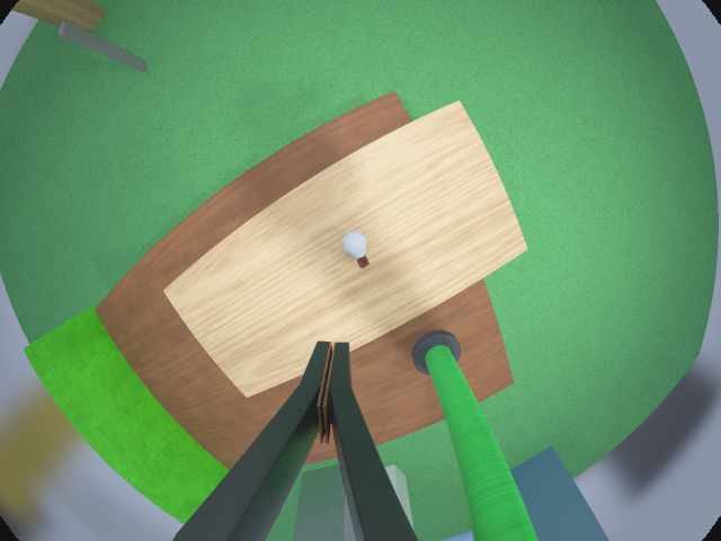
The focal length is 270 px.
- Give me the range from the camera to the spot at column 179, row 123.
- 106.2 centimeters.
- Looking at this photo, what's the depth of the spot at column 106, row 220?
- 118.0 centimeters.
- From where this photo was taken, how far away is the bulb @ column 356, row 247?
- 38.5 centimeters.
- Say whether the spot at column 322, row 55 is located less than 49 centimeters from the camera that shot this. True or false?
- False.
